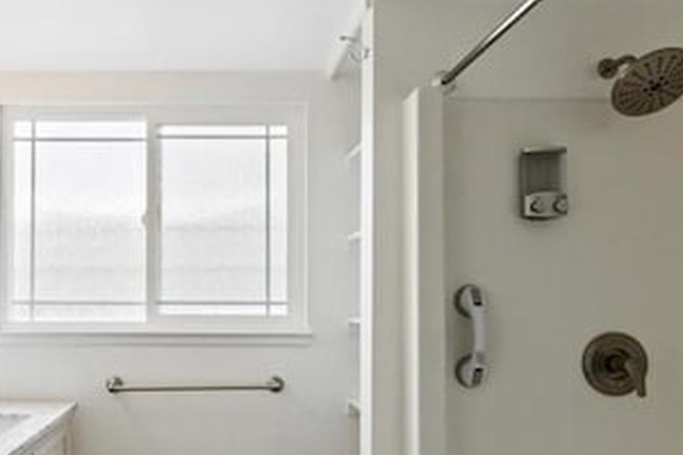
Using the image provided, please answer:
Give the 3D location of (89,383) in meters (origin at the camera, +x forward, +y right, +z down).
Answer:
(2.79, -1.01, 0.62)

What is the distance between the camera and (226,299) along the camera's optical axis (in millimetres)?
3053

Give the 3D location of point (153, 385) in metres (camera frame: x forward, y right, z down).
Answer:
(2.84, -0.75, 0.63)

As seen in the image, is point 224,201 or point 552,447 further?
point 224,201

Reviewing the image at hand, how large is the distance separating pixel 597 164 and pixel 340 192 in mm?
991

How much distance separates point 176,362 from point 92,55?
1.24m

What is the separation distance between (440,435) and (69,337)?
1505 millimetres

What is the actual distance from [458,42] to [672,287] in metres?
1.00

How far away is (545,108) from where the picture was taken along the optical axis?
97.8 inches

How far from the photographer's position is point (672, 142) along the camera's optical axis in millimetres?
2544

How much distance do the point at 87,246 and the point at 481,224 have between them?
5.19ft

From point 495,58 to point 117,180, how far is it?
153 cm

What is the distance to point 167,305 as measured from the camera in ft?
9.81

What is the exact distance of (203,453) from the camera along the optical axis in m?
2.84

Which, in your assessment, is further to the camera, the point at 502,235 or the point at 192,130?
the point at 192,130

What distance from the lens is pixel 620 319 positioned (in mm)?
2455

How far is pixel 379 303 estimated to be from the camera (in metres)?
2.34

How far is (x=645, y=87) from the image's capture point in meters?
2.28

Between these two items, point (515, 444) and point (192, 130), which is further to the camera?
point (192, 130)

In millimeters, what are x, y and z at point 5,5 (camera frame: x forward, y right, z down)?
(2294, -1069, -707)

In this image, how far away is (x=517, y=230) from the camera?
2.42m
